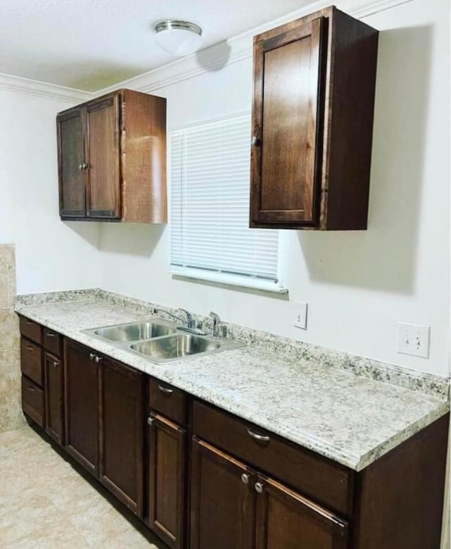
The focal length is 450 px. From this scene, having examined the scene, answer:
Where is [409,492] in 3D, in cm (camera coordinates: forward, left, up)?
(151, -61, -72)

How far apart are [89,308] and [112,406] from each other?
1.11 meters

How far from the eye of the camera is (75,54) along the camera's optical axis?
261 cm

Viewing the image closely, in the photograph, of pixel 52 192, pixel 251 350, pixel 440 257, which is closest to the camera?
pixel 440 257

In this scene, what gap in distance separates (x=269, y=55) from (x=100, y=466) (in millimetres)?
2150

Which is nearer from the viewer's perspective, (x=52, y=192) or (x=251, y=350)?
(x=251, y=350)

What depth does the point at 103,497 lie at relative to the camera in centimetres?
251

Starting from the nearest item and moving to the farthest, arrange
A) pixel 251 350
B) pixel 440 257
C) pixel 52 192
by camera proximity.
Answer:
pixel 440 257 → pixel 251 350 → pixel 52 192

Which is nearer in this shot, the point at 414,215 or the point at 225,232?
the point at 414,215

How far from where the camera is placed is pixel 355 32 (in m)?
1.67

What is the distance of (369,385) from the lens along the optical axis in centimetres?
179

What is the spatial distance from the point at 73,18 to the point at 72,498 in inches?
96.5

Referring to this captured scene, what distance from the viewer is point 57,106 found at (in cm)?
333

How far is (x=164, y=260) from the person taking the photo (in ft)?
9.76

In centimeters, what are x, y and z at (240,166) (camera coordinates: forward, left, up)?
(239, -8, 57)

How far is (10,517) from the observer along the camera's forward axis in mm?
2322

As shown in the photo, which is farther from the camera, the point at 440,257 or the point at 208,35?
the point at 208,35

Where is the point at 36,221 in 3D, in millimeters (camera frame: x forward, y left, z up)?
(3305, 1375, 384)

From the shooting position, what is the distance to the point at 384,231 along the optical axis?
1.81 meters

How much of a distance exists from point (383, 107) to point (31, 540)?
2493 millimetres

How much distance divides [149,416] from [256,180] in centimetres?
114

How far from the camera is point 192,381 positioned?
1.80 metres

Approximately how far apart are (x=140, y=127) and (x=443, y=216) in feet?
6.01
